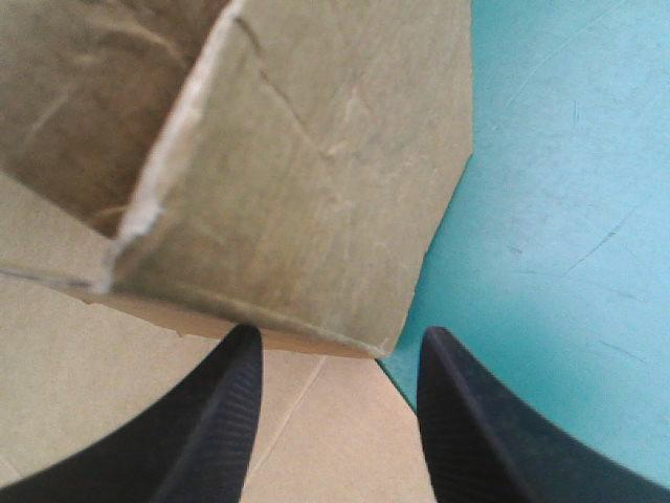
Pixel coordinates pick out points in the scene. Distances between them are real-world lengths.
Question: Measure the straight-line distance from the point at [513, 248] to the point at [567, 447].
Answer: 16.5 cm

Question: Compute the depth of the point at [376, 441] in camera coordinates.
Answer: 23.6 cm

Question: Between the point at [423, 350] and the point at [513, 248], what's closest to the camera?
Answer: the point at [423, 350]

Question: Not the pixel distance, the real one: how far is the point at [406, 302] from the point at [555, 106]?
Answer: 11.0 cm

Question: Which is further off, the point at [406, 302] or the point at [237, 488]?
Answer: the point at [406, 302]

